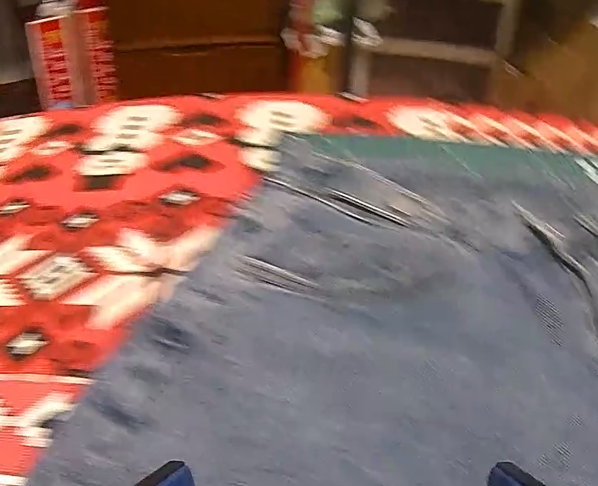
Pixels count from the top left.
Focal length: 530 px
From this vantage point, how far off is the red patterned blanket at <10, 250>? Answer in a sentence.
From where the picture was taken, the red patterned blanket at <10, 250> is about 30.9 cm away.
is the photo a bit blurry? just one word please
yes
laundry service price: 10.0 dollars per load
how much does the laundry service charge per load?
it charges 10.0 dollars per load.
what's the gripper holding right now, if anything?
nothing that i can see
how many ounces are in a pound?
16 ounces
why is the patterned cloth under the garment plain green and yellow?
it isn't, the patterned cloth is mostly red with white and black.
How far off is the spot at <513, 104> from the red patterned blanket at <10, 250>? Answer in a sentence.
From the red patterned blanket at <10, 250> to the spot at <513, 104> it is 140.9 cm.
